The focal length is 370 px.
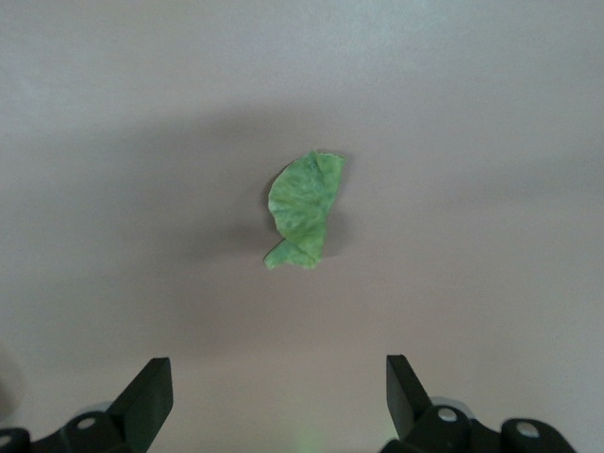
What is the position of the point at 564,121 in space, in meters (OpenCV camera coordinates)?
(0.255, -0.105, 0.354)

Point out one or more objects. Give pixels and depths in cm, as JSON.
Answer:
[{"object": "lettuce", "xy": [304, 209], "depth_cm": 37.6}]

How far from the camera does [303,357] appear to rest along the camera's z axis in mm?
471

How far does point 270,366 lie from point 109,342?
0.206 meters

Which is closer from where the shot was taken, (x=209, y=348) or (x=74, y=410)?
(x=209, y=348)

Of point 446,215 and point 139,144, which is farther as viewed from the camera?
point 446,215

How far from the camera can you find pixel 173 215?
0.392 metres

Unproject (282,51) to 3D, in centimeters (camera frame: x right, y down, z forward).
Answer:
(-1.9, -16.0, 32.9)

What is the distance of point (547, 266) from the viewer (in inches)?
16.50

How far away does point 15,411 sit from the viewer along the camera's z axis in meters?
0.507

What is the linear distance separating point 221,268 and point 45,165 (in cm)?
20.8

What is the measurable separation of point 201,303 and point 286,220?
15.9 centimetres

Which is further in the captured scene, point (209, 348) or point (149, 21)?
point (209, 348)

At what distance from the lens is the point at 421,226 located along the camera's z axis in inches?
15.69

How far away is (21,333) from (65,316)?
6.8cm

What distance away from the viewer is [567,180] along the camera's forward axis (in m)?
0.378

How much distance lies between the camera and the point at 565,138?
0.361 metres

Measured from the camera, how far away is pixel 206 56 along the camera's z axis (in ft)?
1.083
